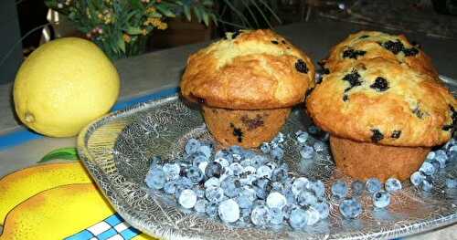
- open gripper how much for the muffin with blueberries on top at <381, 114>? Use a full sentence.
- The real width of the muffin with blueberries on top at <381, 114> is roughly 9.2 cm.
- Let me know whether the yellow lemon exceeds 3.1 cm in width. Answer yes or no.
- Yes
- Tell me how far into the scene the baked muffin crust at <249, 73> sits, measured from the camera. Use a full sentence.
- The distance between the lens and the baked muffin crust at <249, 73> is 47.2 cm.
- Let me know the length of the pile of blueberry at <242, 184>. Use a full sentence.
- The true length of the pile of blueberry at <242, 184>, not its pixel size, is 10.6 cm.
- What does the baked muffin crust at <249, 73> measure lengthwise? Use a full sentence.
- Measured along its longest side, the baked muffin crust at <249, 73> is about 8.7 cm.
